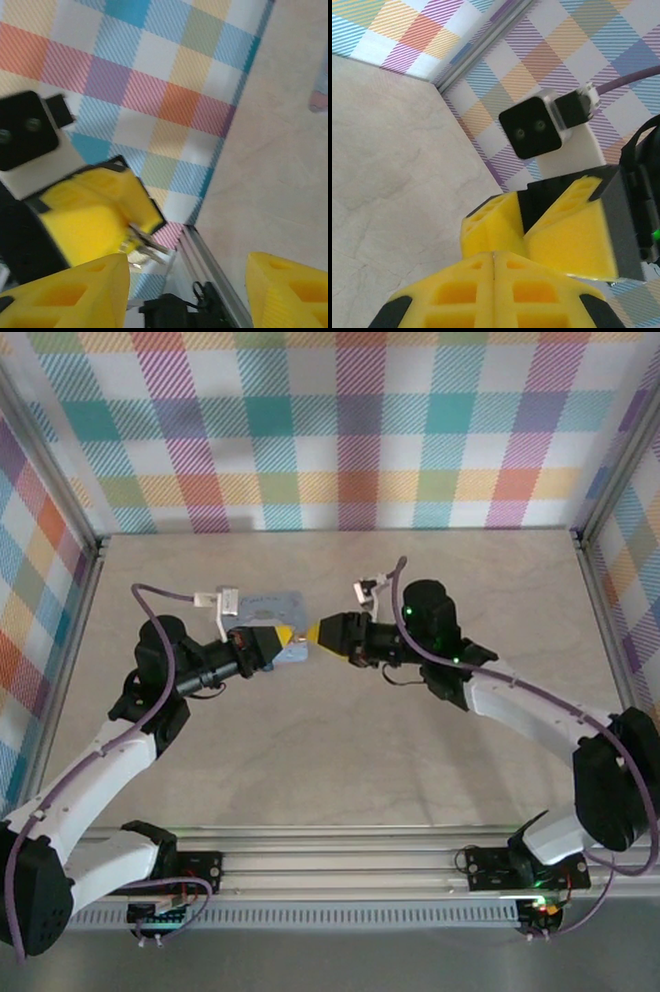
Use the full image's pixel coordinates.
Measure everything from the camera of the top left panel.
Could you estimate how far the table at (288, 184) is from the camera? -> 40.2 cm.
What's the camera's distance to the surface at (327, 72)? -> 28.2 cm.
Can you estimate how far the surface at (15, 291) is from the table at (288, 184)? -> 40.4 cm.
I want to know how far the surface at (206, 310) is from the camera. -> 52.0 cm.
